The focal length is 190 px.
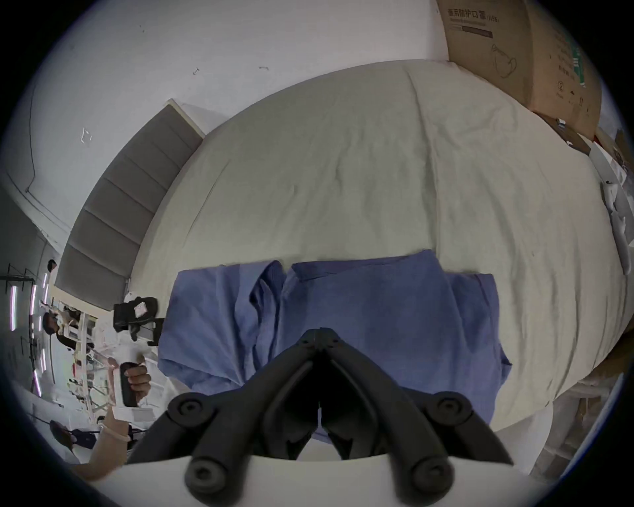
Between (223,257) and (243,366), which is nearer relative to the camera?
(243,366)

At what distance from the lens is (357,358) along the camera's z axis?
0.239 feet

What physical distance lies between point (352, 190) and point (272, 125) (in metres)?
0.412

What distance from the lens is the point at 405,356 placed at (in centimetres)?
12.7

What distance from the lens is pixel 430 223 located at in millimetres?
177

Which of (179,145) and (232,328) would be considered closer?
(232,328)

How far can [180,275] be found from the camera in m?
0.293

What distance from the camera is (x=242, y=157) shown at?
0.425 m

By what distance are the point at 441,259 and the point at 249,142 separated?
1.798 feet

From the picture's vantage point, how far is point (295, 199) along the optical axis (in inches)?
10.60

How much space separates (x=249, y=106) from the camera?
2.561 ft

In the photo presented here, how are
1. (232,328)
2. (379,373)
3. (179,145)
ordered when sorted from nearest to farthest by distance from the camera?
(379,373) < (232,328) < (179,145)

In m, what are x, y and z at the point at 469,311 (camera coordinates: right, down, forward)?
(0.129, 0.048, 0.119)

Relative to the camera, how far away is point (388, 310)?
0.151 metres

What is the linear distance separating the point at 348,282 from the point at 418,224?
0.323 feet

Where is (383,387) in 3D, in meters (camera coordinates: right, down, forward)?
(0.024, 0.048, 0.054)

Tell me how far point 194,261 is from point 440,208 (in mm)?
403

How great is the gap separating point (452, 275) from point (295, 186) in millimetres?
245

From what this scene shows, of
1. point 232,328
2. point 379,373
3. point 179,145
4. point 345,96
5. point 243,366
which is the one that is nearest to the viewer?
point 379,373

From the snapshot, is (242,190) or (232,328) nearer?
(232,328)

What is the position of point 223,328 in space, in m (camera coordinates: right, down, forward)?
(-0.113, 0.091, 0.199)

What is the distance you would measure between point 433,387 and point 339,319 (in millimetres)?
104

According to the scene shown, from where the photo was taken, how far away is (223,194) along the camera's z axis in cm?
37.4
